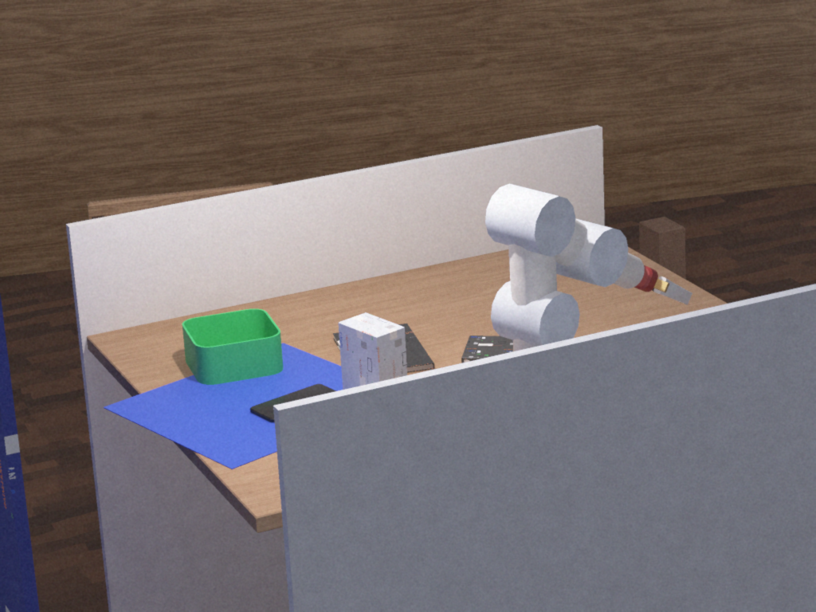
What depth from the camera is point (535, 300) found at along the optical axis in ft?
12.104

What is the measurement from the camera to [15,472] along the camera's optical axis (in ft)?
10.971

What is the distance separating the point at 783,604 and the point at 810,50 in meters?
4.003

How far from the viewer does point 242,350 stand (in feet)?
13.267

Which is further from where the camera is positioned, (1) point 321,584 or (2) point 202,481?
(2) point 202,481

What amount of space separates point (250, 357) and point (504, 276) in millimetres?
653

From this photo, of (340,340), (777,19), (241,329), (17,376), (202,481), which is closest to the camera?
(340,340)

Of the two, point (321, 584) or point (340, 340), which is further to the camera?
point (340, 340)

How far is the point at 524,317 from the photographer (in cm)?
369.1

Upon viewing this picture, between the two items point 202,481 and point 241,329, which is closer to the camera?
point 241,329

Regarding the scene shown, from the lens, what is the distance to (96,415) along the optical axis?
4.367 metres

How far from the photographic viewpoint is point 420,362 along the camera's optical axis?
4066mm

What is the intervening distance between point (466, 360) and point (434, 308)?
0.382 meters

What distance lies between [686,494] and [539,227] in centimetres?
48.9

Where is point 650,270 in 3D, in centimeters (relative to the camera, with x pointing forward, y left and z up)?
(386.5, -40.8, 6.0)

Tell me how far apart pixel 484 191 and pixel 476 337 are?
0.585 metres

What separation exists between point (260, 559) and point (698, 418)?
128.2cm

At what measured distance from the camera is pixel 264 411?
12.815ft

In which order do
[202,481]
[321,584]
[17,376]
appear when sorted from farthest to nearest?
1. [17,376]
2. [202,481]
3. [321,584]

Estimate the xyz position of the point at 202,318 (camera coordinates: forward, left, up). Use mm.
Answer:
(4166, 372, -22)

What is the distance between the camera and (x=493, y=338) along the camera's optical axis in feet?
13.297

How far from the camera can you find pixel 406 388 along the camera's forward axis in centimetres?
339.1

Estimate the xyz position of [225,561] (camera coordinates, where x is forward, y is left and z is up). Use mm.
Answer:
(4583, 364, -509)
